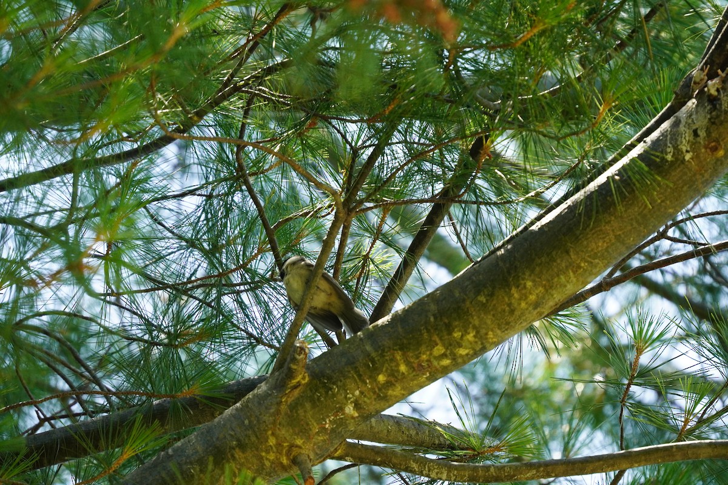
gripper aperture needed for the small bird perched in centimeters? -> 5.3
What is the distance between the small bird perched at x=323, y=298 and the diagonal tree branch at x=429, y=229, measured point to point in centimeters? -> 16.3
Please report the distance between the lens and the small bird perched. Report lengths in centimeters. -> 107.3
